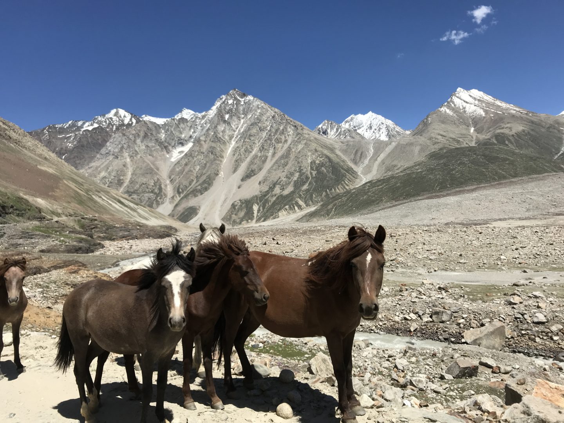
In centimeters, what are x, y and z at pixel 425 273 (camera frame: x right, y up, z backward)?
(821, -354, -1889)

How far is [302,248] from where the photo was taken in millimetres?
28594

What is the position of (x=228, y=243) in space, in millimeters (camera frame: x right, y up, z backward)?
(-958, -568, -5863)

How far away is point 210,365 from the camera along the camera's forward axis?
5.95 m

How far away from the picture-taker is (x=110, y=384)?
657 centimetres

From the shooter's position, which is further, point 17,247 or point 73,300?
point 17,247

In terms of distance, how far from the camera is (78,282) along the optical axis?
1584 centimetres

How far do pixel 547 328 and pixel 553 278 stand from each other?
24.3ft

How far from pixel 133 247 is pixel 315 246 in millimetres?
26202

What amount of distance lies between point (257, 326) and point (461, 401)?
4.23 m

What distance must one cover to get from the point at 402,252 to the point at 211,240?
19784 millimetres

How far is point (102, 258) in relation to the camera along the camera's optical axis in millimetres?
29797

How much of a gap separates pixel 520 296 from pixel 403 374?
7714 millimetres

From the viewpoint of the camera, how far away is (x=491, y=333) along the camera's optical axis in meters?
9.32

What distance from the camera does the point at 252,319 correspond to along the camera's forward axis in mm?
6988

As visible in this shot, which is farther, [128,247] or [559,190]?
[559,190]

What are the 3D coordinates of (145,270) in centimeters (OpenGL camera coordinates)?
(-217, -94, -523)

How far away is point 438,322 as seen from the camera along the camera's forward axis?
432 inches

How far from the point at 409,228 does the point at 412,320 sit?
24.2 metres

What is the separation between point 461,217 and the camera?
44.1m

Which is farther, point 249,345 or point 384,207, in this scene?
point 384,207

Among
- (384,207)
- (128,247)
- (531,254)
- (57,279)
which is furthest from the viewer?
(384,207)

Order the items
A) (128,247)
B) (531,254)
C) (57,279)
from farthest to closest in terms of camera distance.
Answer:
1. (128,247)
2. (531,254)
3. (57,279)
